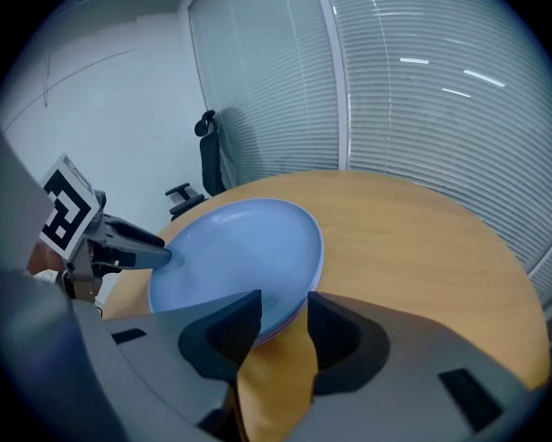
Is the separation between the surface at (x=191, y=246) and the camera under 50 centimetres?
Yes.
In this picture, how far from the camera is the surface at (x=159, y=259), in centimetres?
16.3
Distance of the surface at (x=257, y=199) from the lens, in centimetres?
23.6
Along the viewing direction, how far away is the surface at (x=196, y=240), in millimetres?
220
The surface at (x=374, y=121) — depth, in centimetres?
38.4
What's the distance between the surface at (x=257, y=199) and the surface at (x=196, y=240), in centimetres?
12.8
